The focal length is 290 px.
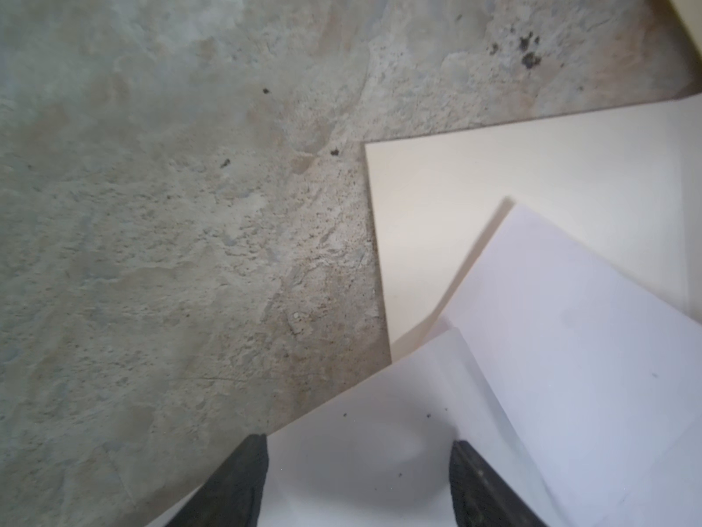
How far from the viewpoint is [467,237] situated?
104 mm

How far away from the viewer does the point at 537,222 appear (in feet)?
0.34

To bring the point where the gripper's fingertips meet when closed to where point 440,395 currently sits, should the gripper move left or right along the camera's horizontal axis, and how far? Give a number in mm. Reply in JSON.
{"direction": "right", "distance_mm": 29}

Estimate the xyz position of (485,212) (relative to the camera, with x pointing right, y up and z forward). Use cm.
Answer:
(4.7, 1.6, 10.4)

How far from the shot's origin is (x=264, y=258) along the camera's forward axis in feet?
0.36

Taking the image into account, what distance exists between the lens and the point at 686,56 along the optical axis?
10.4cm

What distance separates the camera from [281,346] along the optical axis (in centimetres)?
10.8

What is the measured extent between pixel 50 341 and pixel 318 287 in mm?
102

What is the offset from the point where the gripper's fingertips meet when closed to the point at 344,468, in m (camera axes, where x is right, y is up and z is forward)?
(-0.003, -0.011, 0.008)

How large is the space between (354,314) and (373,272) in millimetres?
16

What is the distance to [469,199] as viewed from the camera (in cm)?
10.4

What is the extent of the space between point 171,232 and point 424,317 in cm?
9.6

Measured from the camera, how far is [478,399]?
0.10 m

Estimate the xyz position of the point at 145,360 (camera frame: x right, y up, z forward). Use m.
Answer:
(-0.076, -0.034, 0.110)

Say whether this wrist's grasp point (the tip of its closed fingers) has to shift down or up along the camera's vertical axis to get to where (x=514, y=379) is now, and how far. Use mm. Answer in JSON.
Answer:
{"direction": "up", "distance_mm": 18}

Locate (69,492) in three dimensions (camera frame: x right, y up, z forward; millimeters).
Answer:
(-107, -81, 110)

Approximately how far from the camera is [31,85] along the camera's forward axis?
11.2 centimetres

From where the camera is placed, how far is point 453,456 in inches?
3.46

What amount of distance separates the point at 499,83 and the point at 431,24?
3.1 centimetres

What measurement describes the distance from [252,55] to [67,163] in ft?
0.25

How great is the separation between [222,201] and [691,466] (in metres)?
0.19

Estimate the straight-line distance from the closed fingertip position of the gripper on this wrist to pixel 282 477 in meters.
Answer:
0.03
